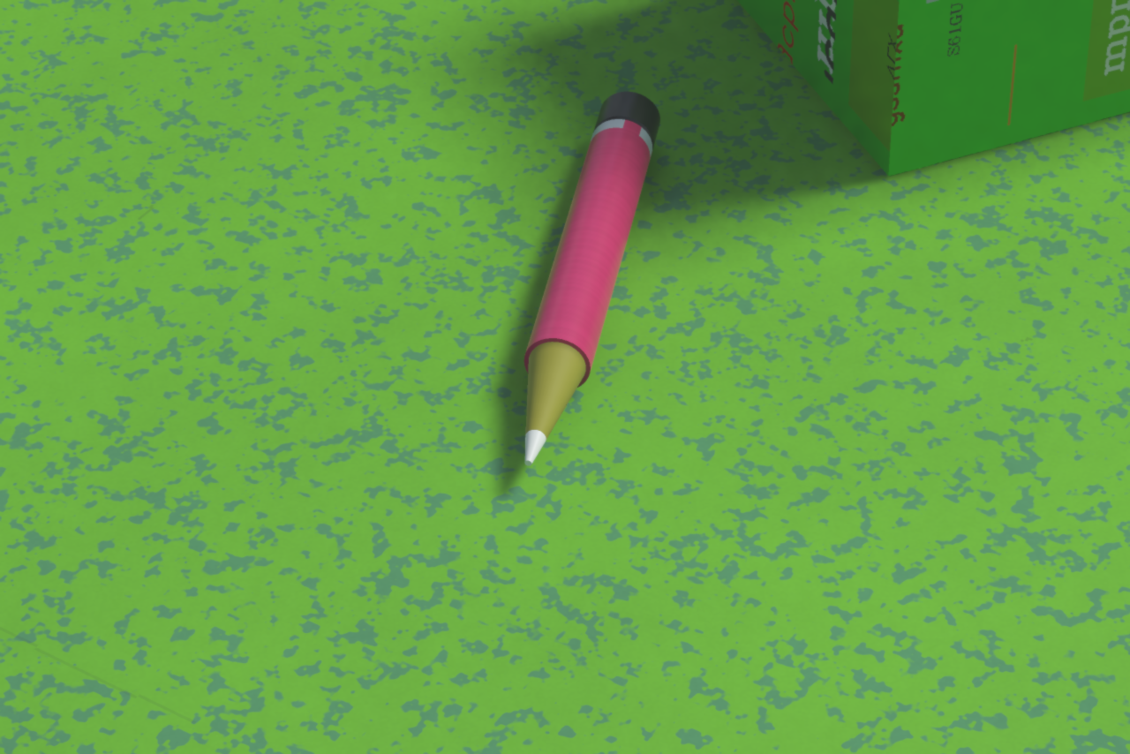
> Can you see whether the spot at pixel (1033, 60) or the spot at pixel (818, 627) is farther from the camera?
spot at pixel (1033, 60)
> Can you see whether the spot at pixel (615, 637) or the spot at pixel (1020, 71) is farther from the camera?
spot at pixel (1020, 71)
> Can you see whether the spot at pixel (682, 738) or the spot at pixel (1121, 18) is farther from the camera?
spot at pixel (1121, 18)
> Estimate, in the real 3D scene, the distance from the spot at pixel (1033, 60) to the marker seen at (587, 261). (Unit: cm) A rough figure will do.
10
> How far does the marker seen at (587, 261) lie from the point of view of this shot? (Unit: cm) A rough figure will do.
56
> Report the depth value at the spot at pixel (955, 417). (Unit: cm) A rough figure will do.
55
